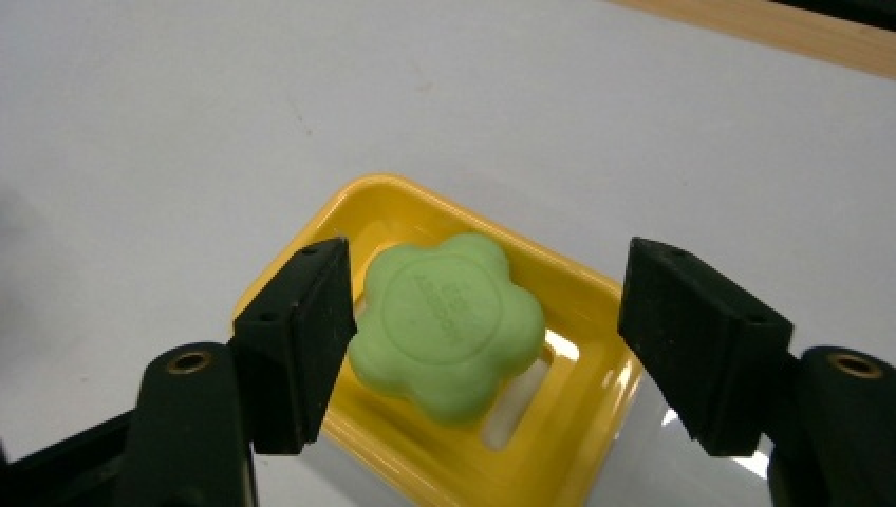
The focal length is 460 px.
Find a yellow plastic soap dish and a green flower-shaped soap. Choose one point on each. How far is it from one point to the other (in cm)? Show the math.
Yellow plastic soap dish: at (455, 457), depth ≈ 15.7 cm
Green flower-shaped soap: at (451, 322), depth ≈ 14.4 cm
Difference across the image ≈ 4.9 cm
Depth difference = 15.7 - 14.4 = 1.3 cm
Total distance = √(difference across the image² + depth difference²) = √(4.9² + 1.3²) = 5.1 cm
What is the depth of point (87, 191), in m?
0.243
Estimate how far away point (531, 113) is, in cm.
25.0
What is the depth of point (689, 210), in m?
0.212
